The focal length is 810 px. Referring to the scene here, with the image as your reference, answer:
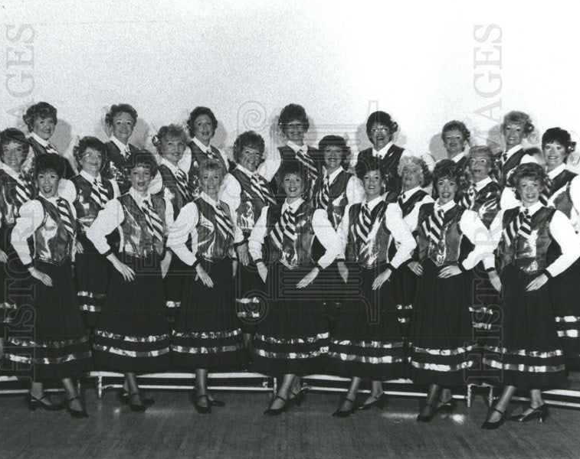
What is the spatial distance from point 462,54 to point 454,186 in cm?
86

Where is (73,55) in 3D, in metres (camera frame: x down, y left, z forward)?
(-1.10, 1.37, 5.08)

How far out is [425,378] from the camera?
16.1ft

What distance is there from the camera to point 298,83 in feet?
17.0

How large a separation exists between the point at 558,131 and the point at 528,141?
18 cm

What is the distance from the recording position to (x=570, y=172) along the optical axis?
505 cm

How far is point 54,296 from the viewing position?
487 cm

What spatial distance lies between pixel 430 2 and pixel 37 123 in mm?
2585

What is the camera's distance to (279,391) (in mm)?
5005

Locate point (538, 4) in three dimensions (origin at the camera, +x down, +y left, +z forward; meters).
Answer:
(-1.39, -1.53, 5.06)

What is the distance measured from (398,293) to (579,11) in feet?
6.77

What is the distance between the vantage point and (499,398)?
192 inches

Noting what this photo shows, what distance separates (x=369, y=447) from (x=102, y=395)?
1.83 meters

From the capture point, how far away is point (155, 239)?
501 cm

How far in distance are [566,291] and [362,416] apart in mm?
1458

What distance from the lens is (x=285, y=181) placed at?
5.01 m

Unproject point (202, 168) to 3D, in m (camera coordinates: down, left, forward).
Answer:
(-0.38, 0.55, 5.09)

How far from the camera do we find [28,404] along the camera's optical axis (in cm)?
494
